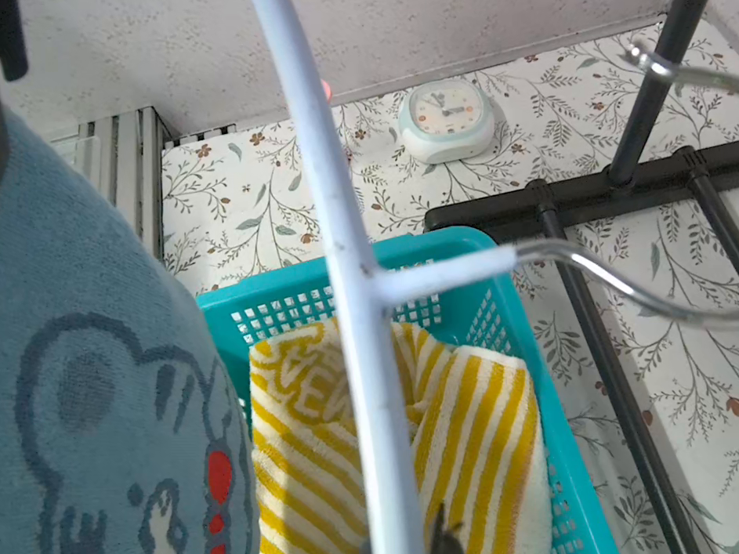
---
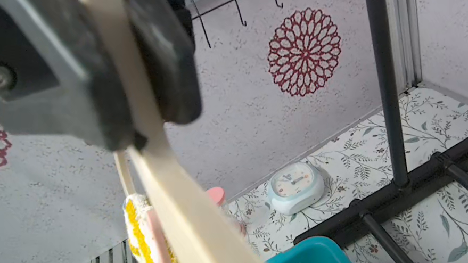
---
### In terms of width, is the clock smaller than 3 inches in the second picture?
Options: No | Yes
No

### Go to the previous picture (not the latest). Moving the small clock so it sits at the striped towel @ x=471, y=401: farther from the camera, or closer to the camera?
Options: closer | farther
closer

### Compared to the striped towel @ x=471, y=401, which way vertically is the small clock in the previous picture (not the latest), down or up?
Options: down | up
up

